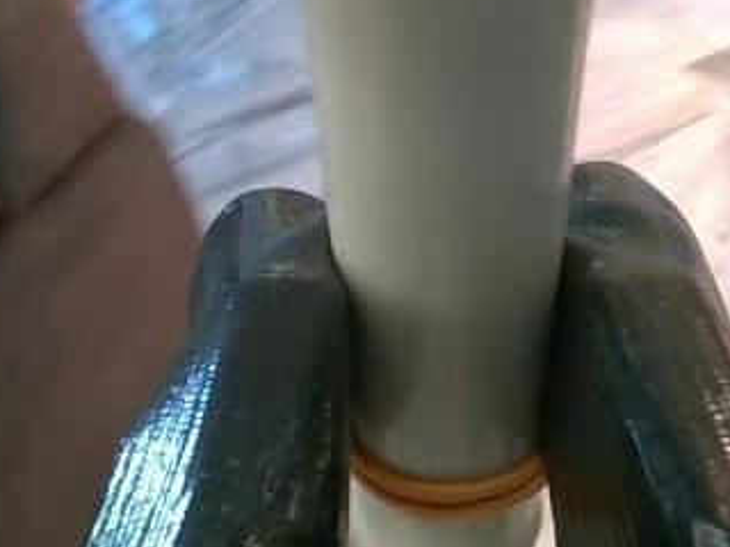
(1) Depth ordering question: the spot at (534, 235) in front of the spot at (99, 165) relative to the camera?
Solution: yes
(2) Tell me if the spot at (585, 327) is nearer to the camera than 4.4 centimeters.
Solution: no
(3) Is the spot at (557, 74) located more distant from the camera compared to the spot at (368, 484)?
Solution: no
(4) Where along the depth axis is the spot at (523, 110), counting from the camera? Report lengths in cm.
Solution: The spot at (523, 110) sits about 7.0 centimeters away.
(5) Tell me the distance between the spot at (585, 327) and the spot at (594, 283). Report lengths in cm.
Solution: Close to 0.4 centimeters.
